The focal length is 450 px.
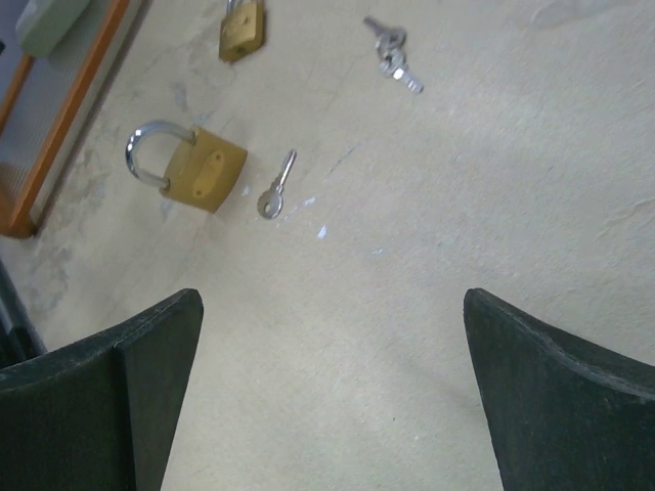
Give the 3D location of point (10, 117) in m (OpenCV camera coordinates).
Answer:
(-0.377, -0.153, 0.534)

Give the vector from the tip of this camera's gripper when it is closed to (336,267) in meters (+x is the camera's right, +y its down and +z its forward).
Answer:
(0.003, -0.006, 0.086)

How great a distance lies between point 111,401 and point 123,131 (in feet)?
1.20

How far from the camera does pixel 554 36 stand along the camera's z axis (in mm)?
193

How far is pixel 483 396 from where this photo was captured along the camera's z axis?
0.13 m

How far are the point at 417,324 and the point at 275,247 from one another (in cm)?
10.1

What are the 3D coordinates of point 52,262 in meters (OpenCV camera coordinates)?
(-0.266, 0.016, 0.432)

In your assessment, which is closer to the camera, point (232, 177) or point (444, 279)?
point (444, 279)

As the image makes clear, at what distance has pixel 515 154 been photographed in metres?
0.19

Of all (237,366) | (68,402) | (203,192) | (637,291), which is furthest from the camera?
(203,192)

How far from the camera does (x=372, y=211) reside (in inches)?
9.06

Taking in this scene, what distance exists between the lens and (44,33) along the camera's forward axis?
18.77 inches

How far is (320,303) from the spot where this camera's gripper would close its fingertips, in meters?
0.09

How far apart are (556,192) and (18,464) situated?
18.8 cm

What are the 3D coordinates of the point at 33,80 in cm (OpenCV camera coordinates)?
(-34.0, -19.1, 51.9)

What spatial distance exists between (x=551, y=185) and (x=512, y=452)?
11.5 centimetres

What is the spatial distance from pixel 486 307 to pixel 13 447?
0.11 meters

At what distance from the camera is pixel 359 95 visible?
25.1cm

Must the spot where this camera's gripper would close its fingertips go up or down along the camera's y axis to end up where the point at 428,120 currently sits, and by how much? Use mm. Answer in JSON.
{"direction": "up", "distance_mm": 80}

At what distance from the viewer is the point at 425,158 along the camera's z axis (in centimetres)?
21.8

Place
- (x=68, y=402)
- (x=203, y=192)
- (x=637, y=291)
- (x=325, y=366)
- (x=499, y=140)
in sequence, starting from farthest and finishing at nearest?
(x=203, y=192) > (x=325, y=366) > (x=499, y=140) > (x=637, y=291) > (x=68, y=402)

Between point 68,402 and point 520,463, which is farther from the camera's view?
point 520,463

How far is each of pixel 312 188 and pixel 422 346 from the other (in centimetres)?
11.0

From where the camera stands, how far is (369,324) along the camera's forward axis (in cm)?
21.7

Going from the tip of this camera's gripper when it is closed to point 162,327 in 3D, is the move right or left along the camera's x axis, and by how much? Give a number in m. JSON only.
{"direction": "left", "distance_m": 0.045}

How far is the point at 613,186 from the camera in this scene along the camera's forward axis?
0.551 feet

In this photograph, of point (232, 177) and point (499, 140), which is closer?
point (499, 140)
